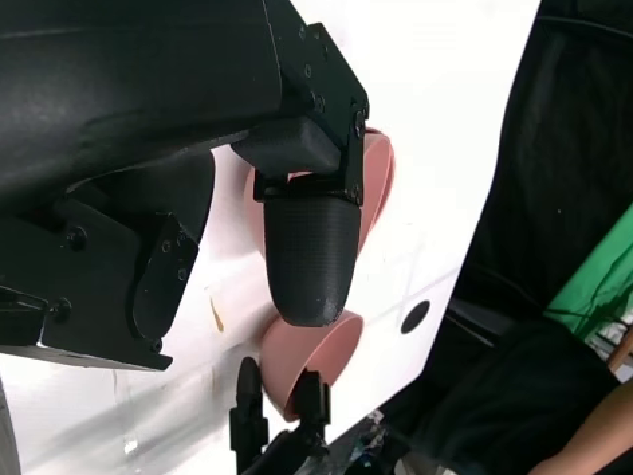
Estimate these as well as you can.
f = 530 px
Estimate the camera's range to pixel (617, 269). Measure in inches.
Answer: 40 in
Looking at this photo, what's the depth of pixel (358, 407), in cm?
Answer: 79 cm
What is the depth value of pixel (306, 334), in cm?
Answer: 47 cm
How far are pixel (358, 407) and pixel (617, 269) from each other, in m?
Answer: 0.57 m
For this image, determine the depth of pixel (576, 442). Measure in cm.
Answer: 85 cm
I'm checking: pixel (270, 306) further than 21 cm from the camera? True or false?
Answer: true
